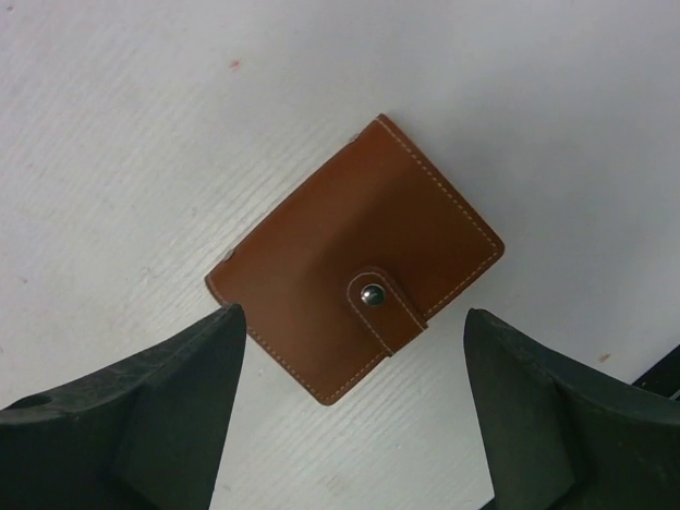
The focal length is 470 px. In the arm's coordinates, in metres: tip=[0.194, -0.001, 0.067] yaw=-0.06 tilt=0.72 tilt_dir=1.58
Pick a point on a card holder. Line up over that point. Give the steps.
Card holder: at (367, 250)
Where the gripper would land: (361, 285)
Offset right in the image ≈ 0.002 m
Offset up in the image ≈ 0.014 m
Image right, in the arm's axes = (cos(yaw), sin(yaw)) = (cos(-0.06), sin(-0.06)) = (0.998, -0.060)
Image up, in the arm's axes = (-sin(yaw), cos(yaw)) = (0.060, 0.998)
Move = offset right · image right + offset up · image up = 0.002 · (0.998, -0.060) + 0.014 · (0.060, 0.998) = (0.003, 0.014) m
Target = tip + move = (0.194, -0.001) + (0.003, 0.014) = (0.197, 0.013) m
Length of the move = √(0.003² + 0.014²) = 0.014 m
Lined up already (within 0.02 m)? 0.014 < 0.02, so yes
